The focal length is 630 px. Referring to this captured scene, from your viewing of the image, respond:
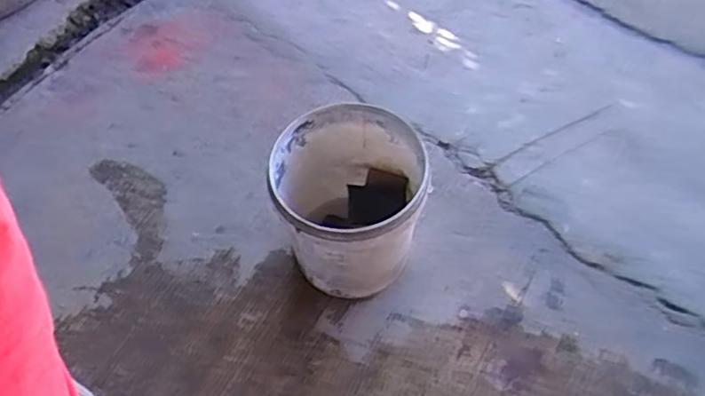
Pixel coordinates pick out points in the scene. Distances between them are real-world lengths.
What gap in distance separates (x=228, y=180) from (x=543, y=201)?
2.507 feet

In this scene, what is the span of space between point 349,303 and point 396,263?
0.141 m

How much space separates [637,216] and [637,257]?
131 millimetres

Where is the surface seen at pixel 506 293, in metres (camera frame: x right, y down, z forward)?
(0.336, 0.208, 1.371)

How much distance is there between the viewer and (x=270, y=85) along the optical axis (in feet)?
5.608

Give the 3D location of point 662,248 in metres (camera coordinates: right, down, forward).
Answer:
(0.721, 0.117, 1.459)

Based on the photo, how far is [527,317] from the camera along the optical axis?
4.385 feet

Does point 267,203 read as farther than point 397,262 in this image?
Yes

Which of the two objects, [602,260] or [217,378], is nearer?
[217,378]

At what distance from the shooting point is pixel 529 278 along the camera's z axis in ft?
4.549

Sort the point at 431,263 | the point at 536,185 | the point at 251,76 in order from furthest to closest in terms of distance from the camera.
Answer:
the point at 251,76
the point at 536,185
the point at 431,263

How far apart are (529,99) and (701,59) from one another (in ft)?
3.140

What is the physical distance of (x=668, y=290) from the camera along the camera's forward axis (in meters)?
1.379

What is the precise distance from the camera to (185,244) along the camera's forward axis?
1415mm

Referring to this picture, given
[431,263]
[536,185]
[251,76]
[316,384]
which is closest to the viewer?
[316,384]

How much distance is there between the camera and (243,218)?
4.761 ft

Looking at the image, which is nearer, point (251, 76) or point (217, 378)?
point (217, 378)

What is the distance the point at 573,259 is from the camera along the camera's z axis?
1407 mm

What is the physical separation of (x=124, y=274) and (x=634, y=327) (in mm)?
1100

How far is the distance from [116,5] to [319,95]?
716 millimetres

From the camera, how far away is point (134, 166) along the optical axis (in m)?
1.529

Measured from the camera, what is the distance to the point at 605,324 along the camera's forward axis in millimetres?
1327

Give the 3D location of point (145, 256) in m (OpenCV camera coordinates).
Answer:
(-0.461, 0.129, 1.397)
